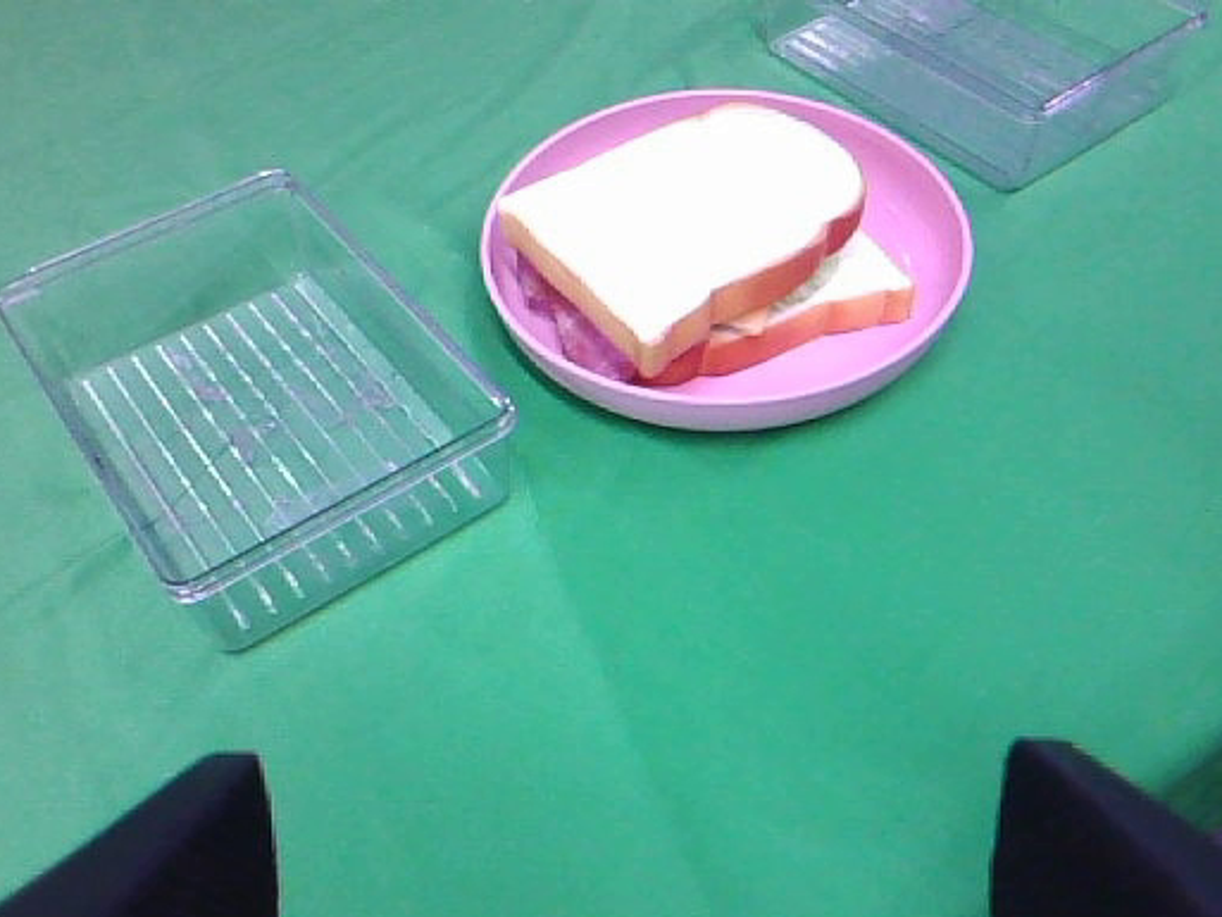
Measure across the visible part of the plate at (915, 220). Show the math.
Physical size: about 20.9 cm
Edge pixels: (482, 259), (970, 259)
Apparent size = 970 - 482 = 488 px
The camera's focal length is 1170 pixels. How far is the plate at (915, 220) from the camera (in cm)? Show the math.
Depth = focal length * physical size / apparent size = 1170 * 20.9 / 488 = 50.1 cm
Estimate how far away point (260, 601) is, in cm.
41.1
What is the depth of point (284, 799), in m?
0.39
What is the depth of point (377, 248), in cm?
56.0
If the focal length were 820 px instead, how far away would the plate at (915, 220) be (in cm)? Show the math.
Depth = focal length * physical size / apparent size = 820 * 20.9 / 488 = 35.1 cm
